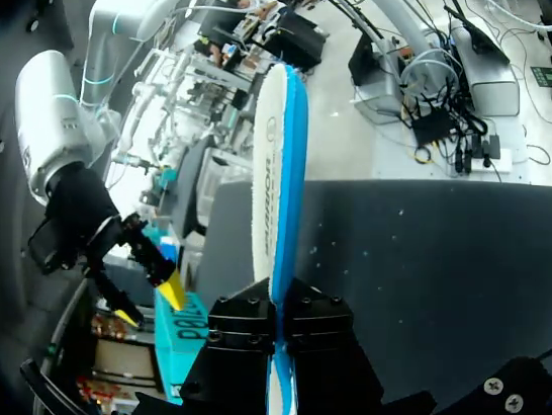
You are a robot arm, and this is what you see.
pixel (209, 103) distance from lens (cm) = 349.8
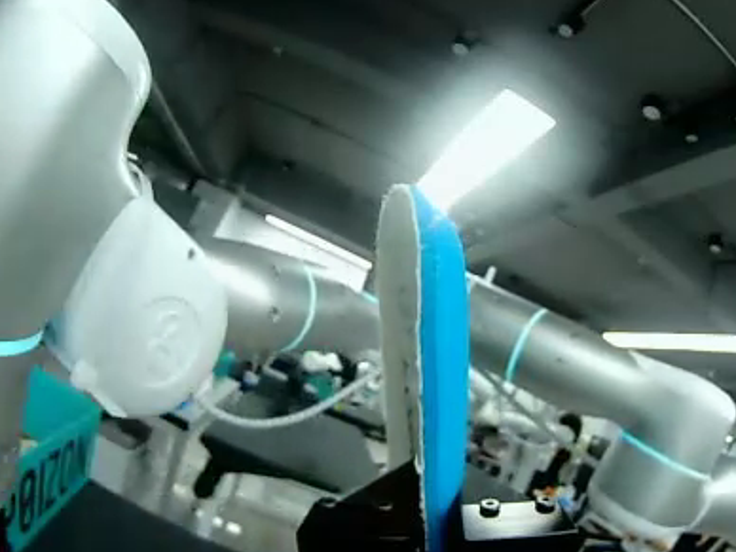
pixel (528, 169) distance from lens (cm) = 287.2
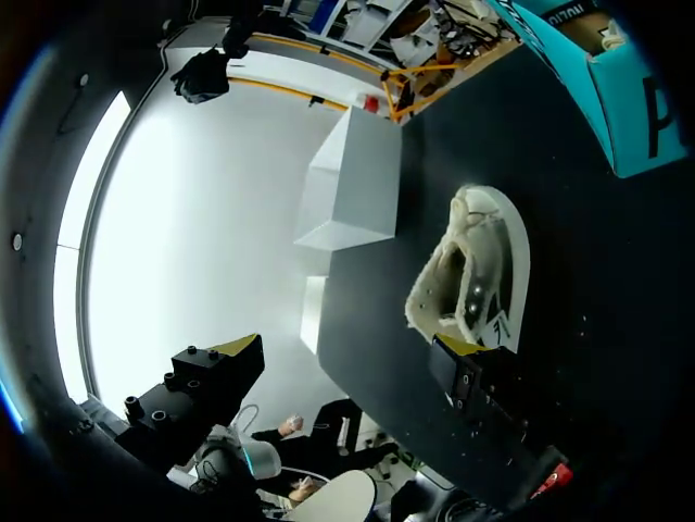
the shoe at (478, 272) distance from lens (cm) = 18.5
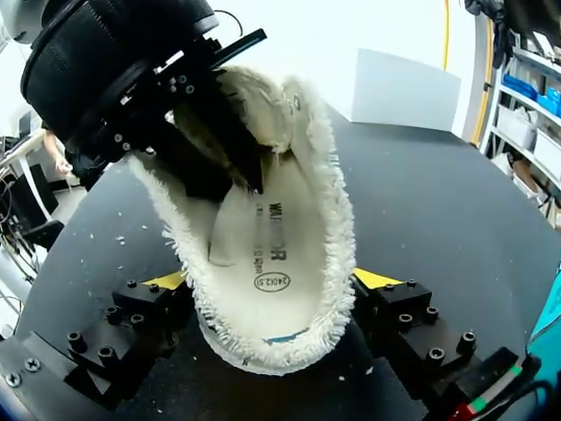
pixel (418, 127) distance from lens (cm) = 37.7
